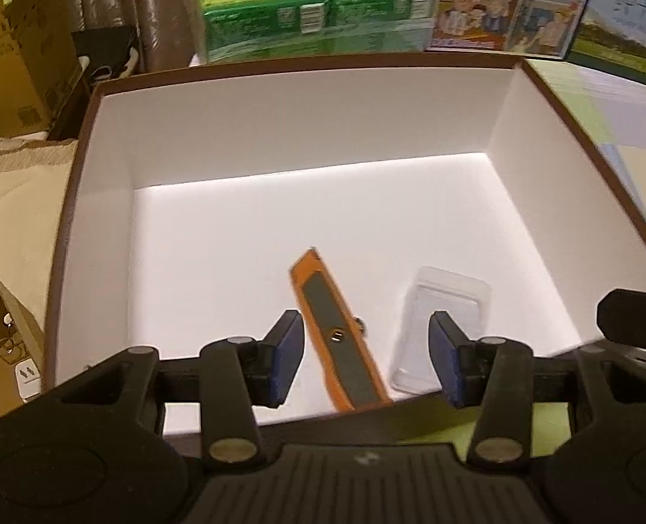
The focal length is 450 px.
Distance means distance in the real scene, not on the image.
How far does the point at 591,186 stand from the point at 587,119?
10.10 inches

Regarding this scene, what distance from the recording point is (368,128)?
0.370 m

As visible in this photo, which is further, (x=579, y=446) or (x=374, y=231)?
(x=374, y=231)

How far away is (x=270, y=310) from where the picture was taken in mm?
323

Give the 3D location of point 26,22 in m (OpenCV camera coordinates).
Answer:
(-0.641, -0.468, 0.701)

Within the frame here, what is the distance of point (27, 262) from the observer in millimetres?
645

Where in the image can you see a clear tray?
[452, 301]

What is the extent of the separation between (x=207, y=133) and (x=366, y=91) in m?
0.130

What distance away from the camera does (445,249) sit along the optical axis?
1.168 ft

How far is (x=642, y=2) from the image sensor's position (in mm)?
419

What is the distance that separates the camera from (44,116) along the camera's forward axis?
853 millimetres

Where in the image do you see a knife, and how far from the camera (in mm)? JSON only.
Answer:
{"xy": [332, 334], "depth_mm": 297}

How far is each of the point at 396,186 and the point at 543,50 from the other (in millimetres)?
346

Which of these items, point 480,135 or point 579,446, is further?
point 480,135

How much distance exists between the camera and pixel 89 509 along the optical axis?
0.049 metres

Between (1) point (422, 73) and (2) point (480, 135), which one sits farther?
(2) point (480, 135)

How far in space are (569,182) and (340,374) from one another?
0.217m

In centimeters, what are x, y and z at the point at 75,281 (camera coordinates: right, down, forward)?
(-13.4, 1.4, 21.9)

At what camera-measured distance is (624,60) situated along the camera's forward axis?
1.645ft
